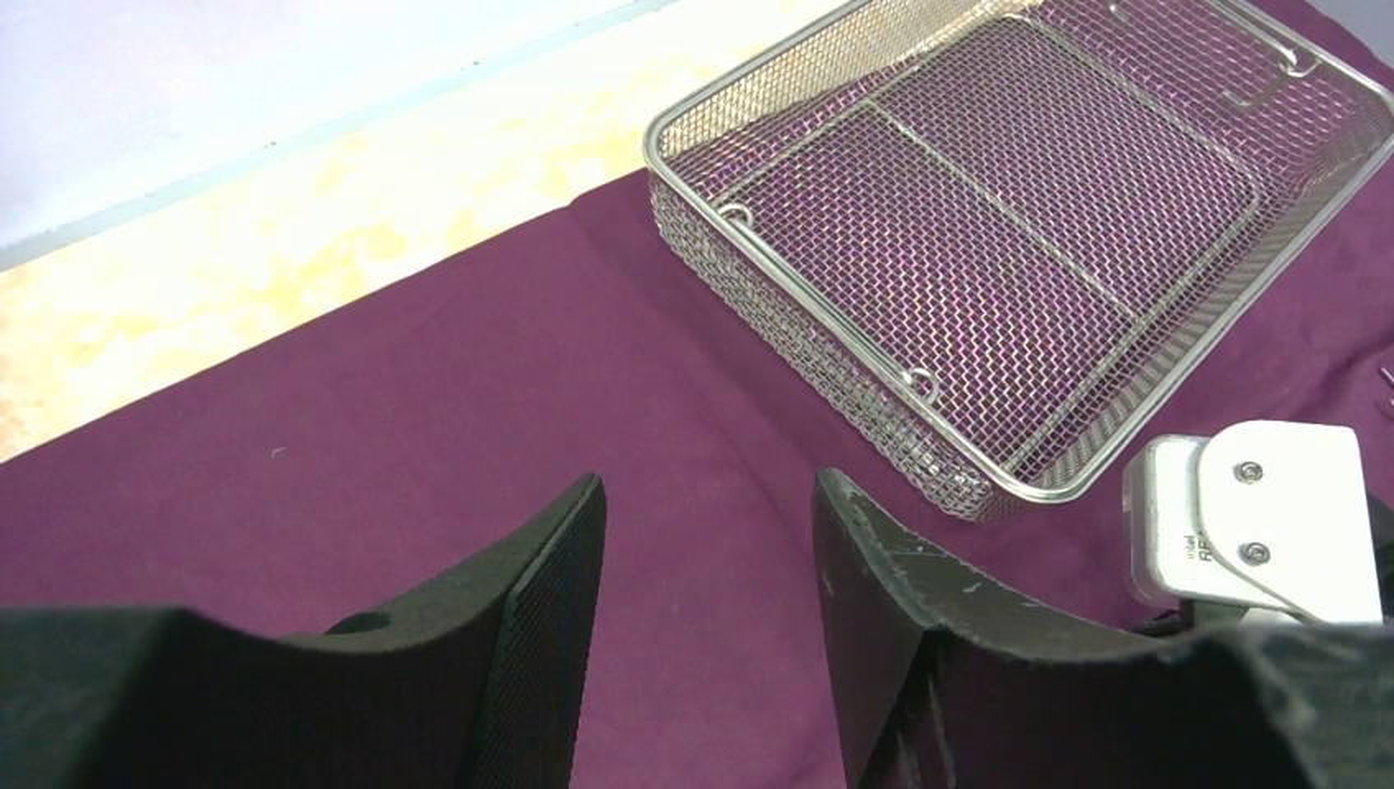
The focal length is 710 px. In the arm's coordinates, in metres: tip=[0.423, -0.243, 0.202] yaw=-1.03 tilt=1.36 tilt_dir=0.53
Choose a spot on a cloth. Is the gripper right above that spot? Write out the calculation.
Cloth: pixel (303, 477)
Spot straight below the gripper: (687, 633)
Error right in the image ≈ -0.175 m
Error up in the image ≈ 0.066 m
Image right, in the arm's axes = (cos(yaw), sin(yaw)) = (cos(-1.03), sin(-1.03)) = (0.515, -0.857)
Image up, in the arm's axes = (-sin(yaw), cos(yaw)) = (0.857, 0.515)
Move = error right · image right + error up · image up = -0.175 · (0.515, -0.857) + 0.066 · (0.857, 0.515) = (-0.034, 0.184) m
Goal = tip + move = (0.423, -0.243) + (-0.034, 0.184) = (0.389, -0.059) m
Distance to move = √((-0.034)² + 0.184²) = 0.187 m
Lined up (within 0.02 m)? 0.187 ≥ 0.02, so no
